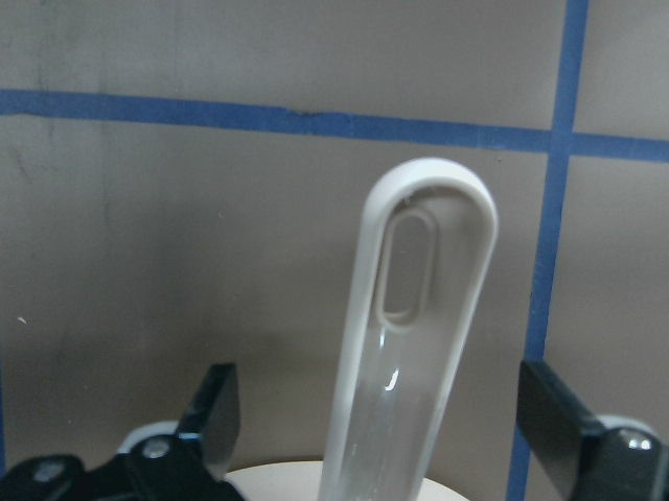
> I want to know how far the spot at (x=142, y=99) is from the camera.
7.5 in
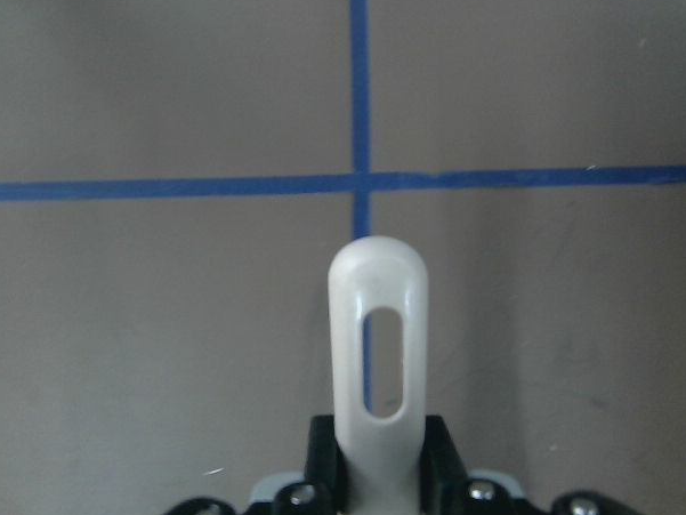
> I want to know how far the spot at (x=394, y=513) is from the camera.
5.6 in
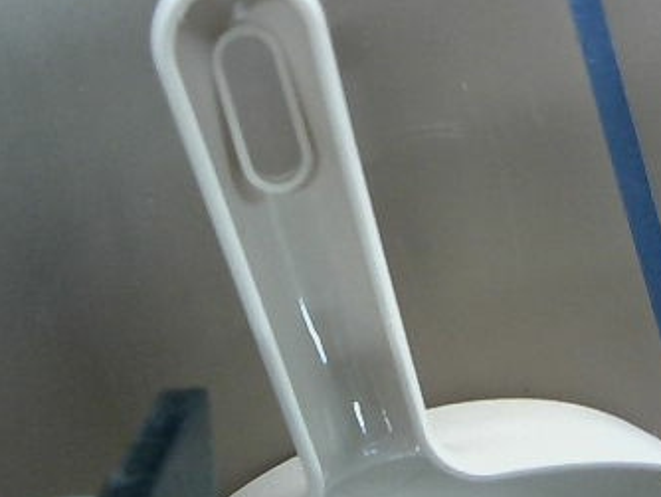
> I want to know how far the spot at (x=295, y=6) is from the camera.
10.1 in
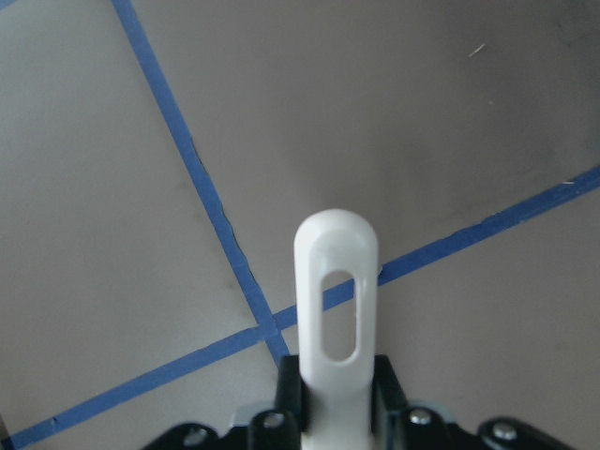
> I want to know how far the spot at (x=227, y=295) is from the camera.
9.6 in
